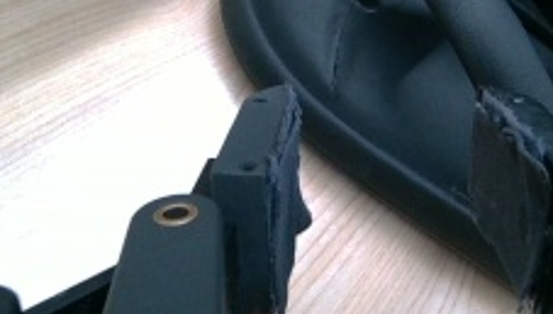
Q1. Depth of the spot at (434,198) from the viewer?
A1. 18.4 cm

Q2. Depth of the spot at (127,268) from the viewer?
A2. 6.6 cm

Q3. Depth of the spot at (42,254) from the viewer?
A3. 16.7 cm

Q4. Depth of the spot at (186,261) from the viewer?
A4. 6.6 cm

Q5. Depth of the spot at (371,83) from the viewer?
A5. 20.3 cm

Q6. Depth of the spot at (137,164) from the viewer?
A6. 18.5 cm

